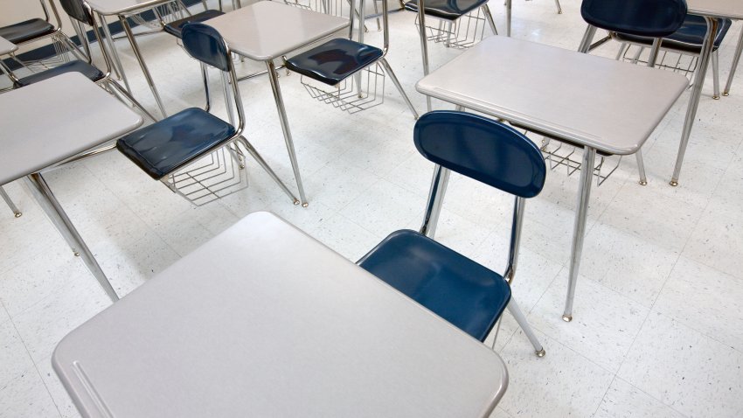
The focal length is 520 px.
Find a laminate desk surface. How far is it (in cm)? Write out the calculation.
Position in the image: (558, 92)
Endpoints: (419, 81), (668, 107)
Size in the image = sqrt((668 - 419)**2 + (107 - 81)**2) = 250 px
Actual size ~ 66.9 cm
Distance from the camera = focal length * actual size / size in the image = 520 * 66.9 / 250 = 139.2 cm
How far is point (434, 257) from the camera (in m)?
1.294
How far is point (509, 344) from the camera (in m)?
1.513
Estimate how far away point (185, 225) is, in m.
1.984
